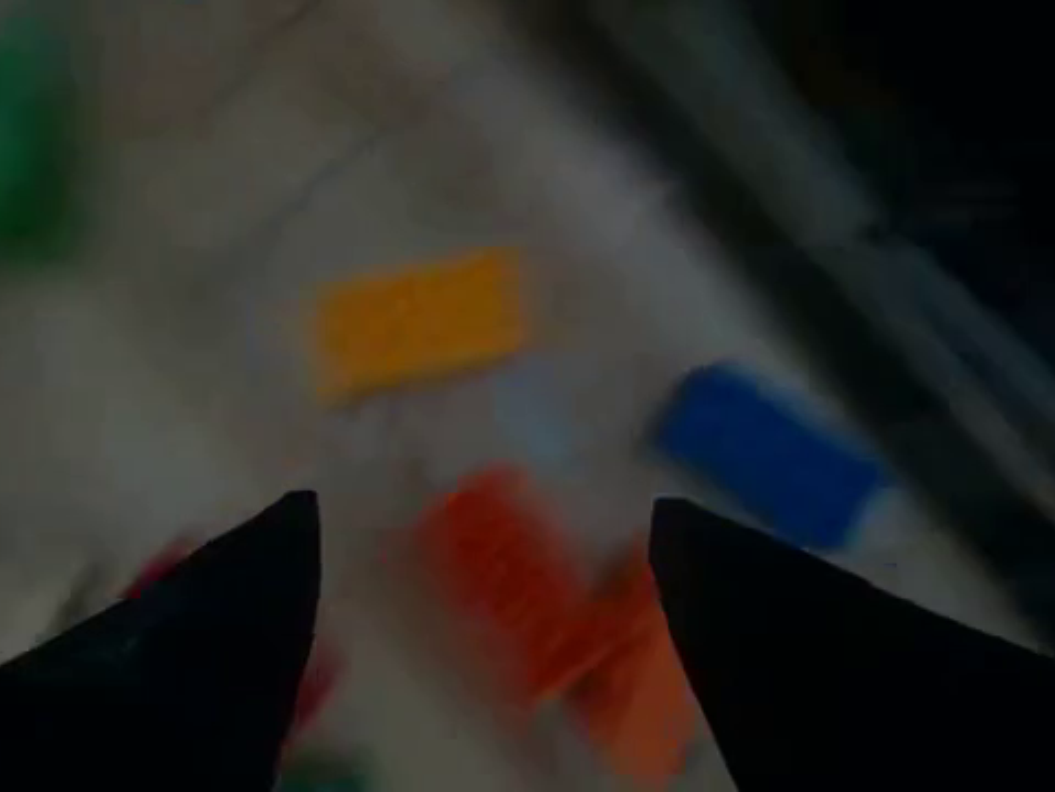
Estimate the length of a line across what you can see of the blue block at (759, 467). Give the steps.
Actual size ~ 3.4 cm
Opposite edges: (737, 501), (796, 413)
Size in pixels = sqrt((796 - 737)**2 + (501 - 413)**2) = 106 px
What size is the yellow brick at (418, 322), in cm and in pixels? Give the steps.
Actual size ~ 6.2 cm
Opposite edges: (318, 345), (520, 300)
Size in pixels = sqrt((520 - 318)**2 + (345 - 300)**2) = 207 px
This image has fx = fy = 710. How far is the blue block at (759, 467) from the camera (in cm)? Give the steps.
Depth = focal length * actual size / size in pixels = 710 * 3.4 / 106 = 22.8 cm
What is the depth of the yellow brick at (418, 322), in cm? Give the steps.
Depth = focal length * actual size / size in pixels = 710 * 6.2 / 207 = 21.3 cm
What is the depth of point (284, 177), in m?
0.25
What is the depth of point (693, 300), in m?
0.25
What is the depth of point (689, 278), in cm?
24.6
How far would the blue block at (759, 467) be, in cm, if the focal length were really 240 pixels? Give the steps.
Depth = focal length * actual size / size in pixels = 240 * 3.4 / 106 = 7.7 cm
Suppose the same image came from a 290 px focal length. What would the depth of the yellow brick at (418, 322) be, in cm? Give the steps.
Depth = focal length * actual size / size in pixels = 290 * 6.2 / 207 = 8.7 cm
